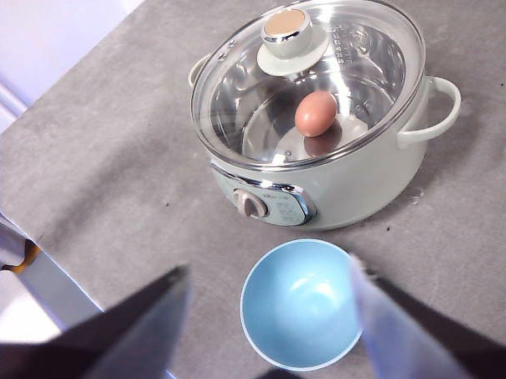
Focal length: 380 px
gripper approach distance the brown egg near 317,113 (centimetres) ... 30.9
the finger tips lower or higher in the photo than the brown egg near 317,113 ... lower
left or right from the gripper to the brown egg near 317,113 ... right
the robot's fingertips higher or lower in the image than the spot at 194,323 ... higher
